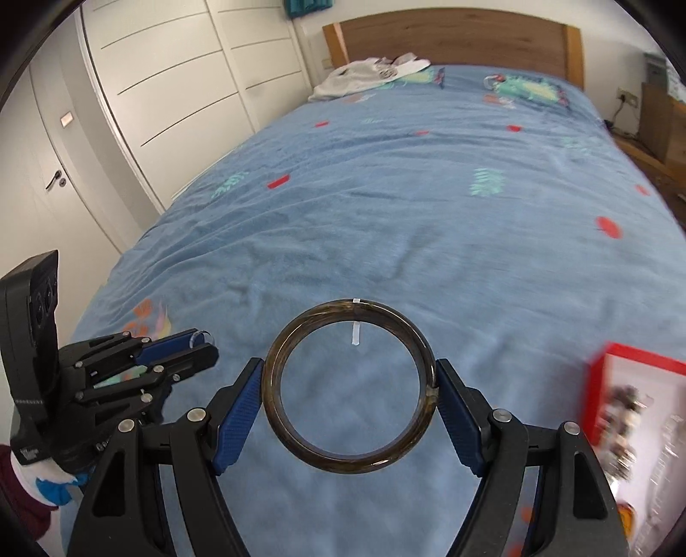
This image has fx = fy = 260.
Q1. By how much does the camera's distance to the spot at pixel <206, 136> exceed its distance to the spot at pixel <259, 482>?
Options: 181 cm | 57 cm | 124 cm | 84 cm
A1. 84 cm

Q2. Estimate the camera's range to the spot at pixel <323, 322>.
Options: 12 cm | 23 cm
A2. 12 cm

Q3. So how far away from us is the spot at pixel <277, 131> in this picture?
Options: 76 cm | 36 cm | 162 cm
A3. 76 cm

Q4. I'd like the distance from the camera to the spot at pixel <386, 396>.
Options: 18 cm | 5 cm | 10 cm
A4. 18 cm

